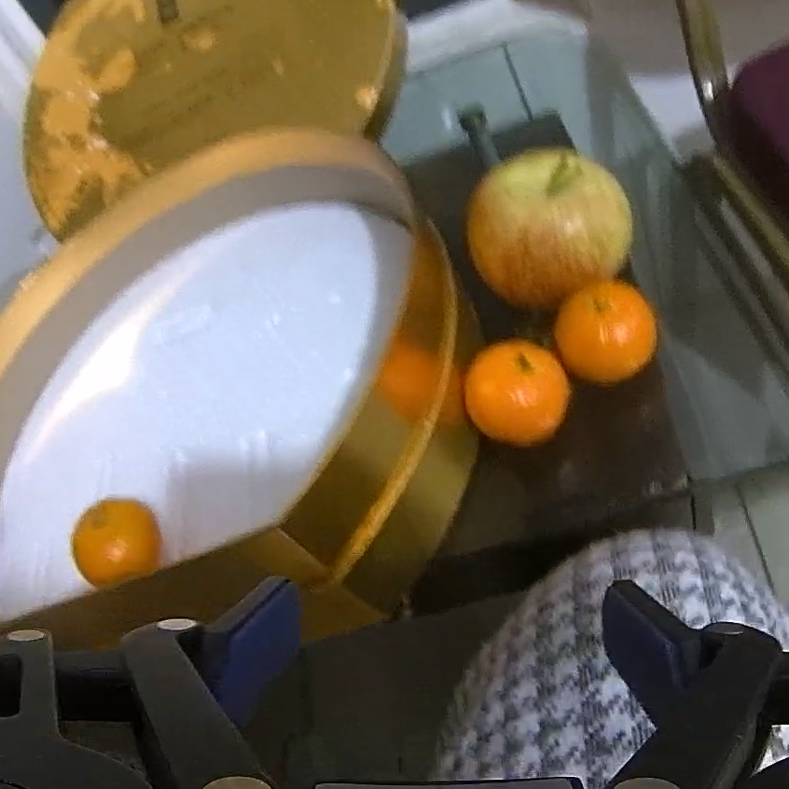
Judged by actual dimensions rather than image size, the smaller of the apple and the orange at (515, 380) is the orange.
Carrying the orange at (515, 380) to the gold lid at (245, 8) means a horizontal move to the left in the frame.
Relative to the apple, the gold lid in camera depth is farther.
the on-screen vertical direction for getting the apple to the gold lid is up
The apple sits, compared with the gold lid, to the right in the photo.
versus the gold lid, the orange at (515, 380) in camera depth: closer
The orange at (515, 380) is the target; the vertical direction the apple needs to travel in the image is down.
